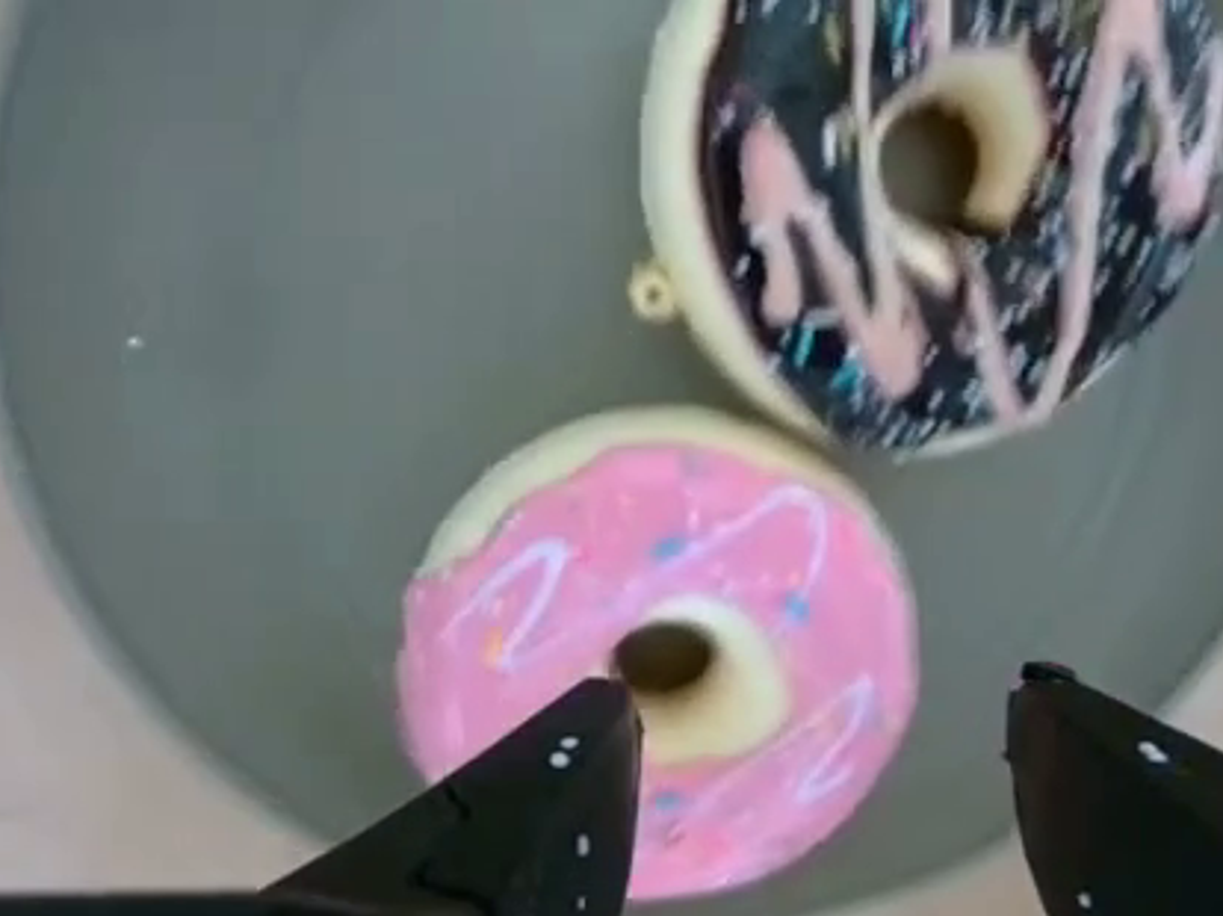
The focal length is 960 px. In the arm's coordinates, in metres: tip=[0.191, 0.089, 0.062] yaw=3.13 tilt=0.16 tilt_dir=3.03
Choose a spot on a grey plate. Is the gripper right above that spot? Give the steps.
Grey plate: at (317, 240)
Spot straight below the gripper: (772, 595)
Offset right in the picture ≈ -0.064 m
Offset up in the picture ≈ 0.046 m
Picture right, in the arm's axes = (cos(yaw), sin(yaw)) = (cos(3.13), sin(3.13)) = (-1.000, 0.012)
Picture up, in the arm's axes = (-sin(yaw), cos(yaw)) = (-0.012, -1.000)
Move = offset right * picture right + offset up * picture up = -0.064 * (-1.000, 0.012) + 0.046 * (-0.012, -1.000) = (0.063, -0.047) m
Goal = tip + move = (0.191, 0.089) + (0.063, -0.047) = (0.254, 0.042) m
Distance to move = sqrt(0.063^2 + (-0.047)^2) = 0.079 m
Lined up (within 0.02 m)? 0.079 >= 0.02, so no
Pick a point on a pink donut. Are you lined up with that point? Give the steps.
Pink donut: at (677, 518)
Spot straight below the gripper: (772, 595)
Offset right in the picture ≈ -0.013 m
Offset up in the picture ≈ 0.013 m
Picture right, in the arm's axes = (cos(yaw), sin(yaw)) = (cos(3.13), sin(3.13)) = (-1.000, 0.012)
Picture up, in the arm's axes = (-sin(yaw), cos(yaw)) = (-0.012, -1.000)
Move = offset right * picture right + offset up * picture up = -0.013 * (-1.000, 0.012) + 0.013 * (-0.012, -1.000) = (0.013, -0.013) m
Goal = tip + move = (0.191, 0.089) + (0.013, -0.013) = (0.204, 0.076) m
Distance to move = sqrt(0.013^2 + (-0.013)^2) = 0.018 m
Lined up (within 0.02 m)? 0.018 < 0.02, so yes
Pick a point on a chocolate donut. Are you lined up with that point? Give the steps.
Chocolate donut: at (914, 335)
Spot straight below the gripper: (772, 595)
Offset right in the picture ≈ 0.021 m
Offset up in the picture ≈ 0.035 m
Picture right, in the arm's axes = (cos(yaw), sin(yaw)) = (cos(3.13), sin(3.13)) = (-1.000, 0.012)
Picture up, in the arm's axes = (-sin(yaw), cos(yaw)) = (-0.012, -1.000)
Move = offset right * picture right + offset up * picture up = 0.021 * (-1.000, 0.012) + 0.035 * (-0.012, -1.000) = (-0.021, -0.035) m
Goal = tip + move = (0.191, 0.089) + (-0.021, -0.035) = (0.170, 0.054) m
Distance to move = sqrt((-0.021)^2 + (-0.035)^2) = 0.041 m
Lined up (within 0.02 m)? 0.041 >= 0.02, so no
